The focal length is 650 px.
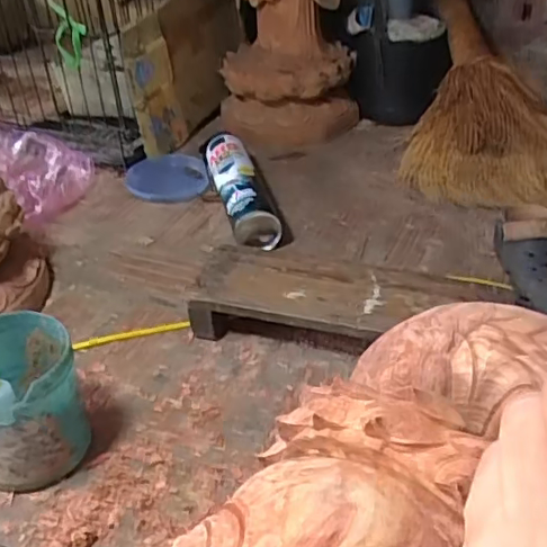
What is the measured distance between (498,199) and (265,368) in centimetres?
42.3

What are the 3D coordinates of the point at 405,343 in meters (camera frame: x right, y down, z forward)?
(0.080, 0.043, 0.396)

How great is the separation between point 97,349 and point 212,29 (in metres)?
0.586

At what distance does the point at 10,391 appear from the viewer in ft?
1.961

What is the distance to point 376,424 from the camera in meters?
0.308

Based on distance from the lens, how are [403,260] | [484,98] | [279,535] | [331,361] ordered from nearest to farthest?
[279,535] → [331,361] → [403,260] → [484,98]

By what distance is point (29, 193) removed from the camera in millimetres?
925

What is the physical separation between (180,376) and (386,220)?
383 millimetres

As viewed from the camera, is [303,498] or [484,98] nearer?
[303,498]

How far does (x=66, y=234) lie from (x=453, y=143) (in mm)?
572

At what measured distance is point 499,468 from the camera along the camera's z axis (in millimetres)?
172

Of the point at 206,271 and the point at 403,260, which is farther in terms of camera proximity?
the point at 403,260

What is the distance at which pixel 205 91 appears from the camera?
1081 millimetres

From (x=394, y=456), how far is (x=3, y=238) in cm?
55.0

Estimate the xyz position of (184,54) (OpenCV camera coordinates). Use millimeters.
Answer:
(-141, -344, 1015)

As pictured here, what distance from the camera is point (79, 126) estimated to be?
101.3 cm

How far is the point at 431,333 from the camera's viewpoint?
0.379 meters

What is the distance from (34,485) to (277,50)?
2.441ft

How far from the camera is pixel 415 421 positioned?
310 millimetres

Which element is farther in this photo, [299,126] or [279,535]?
[299,126]

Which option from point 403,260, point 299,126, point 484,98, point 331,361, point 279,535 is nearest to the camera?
point 279,535

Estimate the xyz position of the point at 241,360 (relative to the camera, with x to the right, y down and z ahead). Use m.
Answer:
(-0.035, 0.095, 0.704)

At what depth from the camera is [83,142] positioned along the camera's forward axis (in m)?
1.037
